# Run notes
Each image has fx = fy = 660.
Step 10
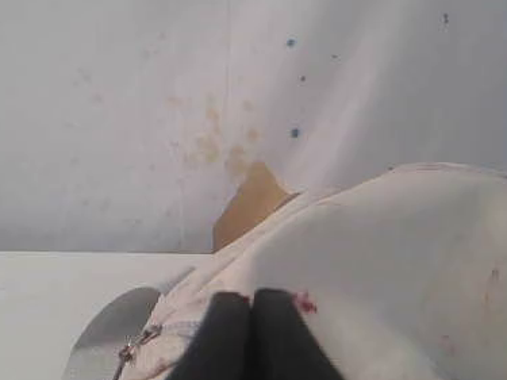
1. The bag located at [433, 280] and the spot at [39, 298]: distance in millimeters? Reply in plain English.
The direct distance between the bag located at [433, 280] and the spot at [39, 298] works out to 422 millimetres.
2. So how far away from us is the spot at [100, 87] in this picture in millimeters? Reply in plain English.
Seen from the camera, the spot at [100, 87] lies at a depth of 751 millimetres.
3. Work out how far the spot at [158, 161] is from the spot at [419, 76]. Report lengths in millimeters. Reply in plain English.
A string stretched from the spot at [158, 161] to the spot at [419, 76] would measure 312 millimetres.
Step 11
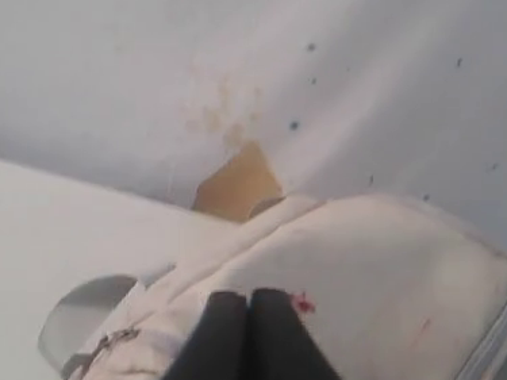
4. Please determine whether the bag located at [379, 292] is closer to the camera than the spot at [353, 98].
Yes.
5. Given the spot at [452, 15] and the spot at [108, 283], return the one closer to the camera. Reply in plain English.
When the spot at [452, 15] and the spot at [108, 283] are compared by distance to the camera, the closer is the spot at [108, 283].
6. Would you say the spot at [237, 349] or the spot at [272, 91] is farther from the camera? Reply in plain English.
In terms of distance to the camera, between the spot at [237, 349] and the spot at [272, 91] the larger belongs to the spot at [272, 91].
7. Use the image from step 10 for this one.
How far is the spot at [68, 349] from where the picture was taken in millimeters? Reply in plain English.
The range from the camera to the spot at [68, 349] is 581 millimetres.
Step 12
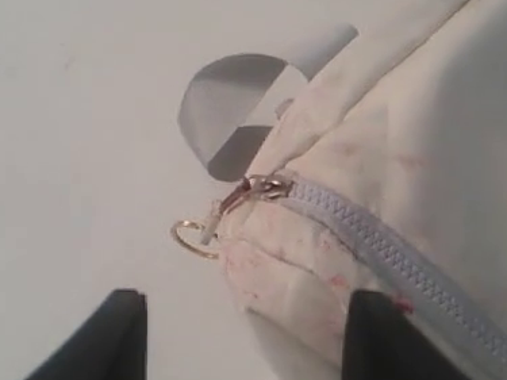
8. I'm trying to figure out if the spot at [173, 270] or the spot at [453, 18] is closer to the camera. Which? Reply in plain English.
Measured from the camera, the closer of the spot at [173, 270] and the spot at [453, 18] is the spot at [453, 18].
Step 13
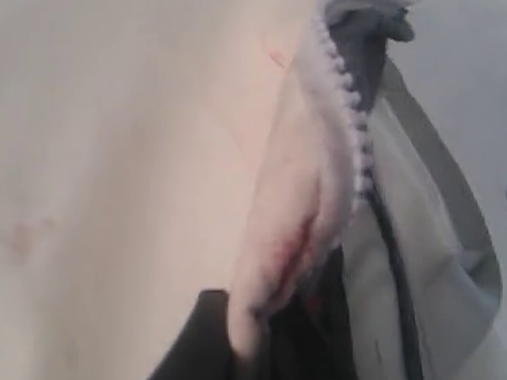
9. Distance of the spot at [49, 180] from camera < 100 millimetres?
No.
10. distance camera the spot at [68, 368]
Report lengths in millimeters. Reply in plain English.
Relative to the camera, the spot at [68, 368] sits at a depth of 207 millimetres.
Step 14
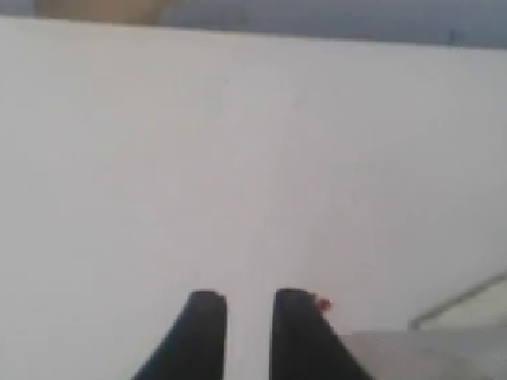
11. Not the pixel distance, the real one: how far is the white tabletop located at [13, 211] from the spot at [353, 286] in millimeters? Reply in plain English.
The actual distance between the white tabletop located at [13, 211] and the spot at [353, 286] is close to 218 millimetres.
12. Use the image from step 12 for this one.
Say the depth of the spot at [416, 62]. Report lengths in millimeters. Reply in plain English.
In camera coordinates, the spot at [416, 62] has a depth of 283 millimetres.
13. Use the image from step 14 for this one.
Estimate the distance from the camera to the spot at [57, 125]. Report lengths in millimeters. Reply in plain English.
The camera sees the spot at [57, 125] at a depth of 457 millimetres.
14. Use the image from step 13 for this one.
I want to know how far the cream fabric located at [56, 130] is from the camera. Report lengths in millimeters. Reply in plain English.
From the lens, the cream fabric located at [56, 130] is about 245 millimetres away.
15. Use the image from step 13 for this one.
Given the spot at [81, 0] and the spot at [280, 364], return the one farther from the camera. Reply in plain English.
For the spot at [81, 0] versus the spot at [280, 364], the deeper object is the spot at [81, 0].
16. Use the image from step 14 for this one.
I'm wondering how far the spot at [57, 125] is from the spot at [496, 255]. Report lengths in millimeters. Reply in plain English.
The estimated distance from the spot at [57, 125] to the spot at [496, 255] is 313 millimetres.
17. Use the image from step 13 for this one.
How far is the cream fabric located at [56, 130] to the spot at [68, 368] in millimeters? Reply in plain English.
The distance of the cream fabric located at [56, 130] from the spot at [68, 368] is about 87 millimetres.
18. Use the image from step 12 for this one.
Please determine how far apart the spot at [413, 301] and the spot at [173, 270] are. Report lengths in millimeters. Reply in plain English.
Measured point to point, the spot at [413, 301] and the spot at [173, 270] are 178 millimetres apart.
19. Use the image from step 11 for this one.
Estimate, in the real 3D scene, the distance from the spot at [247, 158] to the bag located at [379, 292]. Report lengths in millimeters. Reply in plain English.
Straight-line distance, the spot at [247, 158] to the bag located at [379, 292]: 348 millimetres.
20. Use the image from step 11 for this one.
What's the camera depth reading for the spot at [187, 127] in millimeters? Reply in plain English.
From where the picture was taken, the spot at [187, 127] is about 829 millimetres away.
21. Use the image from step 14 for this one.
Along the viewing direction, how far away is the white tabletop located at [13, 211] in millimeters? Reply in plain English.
Relative to the camera, the white tabletop located at [13, 211] sits at a depth of 416 millimetres.
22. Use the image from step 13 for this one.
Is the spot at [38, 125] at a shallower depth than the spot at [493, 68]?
Yes.
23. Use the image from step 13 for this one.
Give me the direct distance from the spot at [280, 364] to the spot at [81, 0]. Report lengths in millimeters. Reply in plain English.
The straight-line distance between the spot at [280, 364] and the spot at [81, 0] is 221 millimetres.
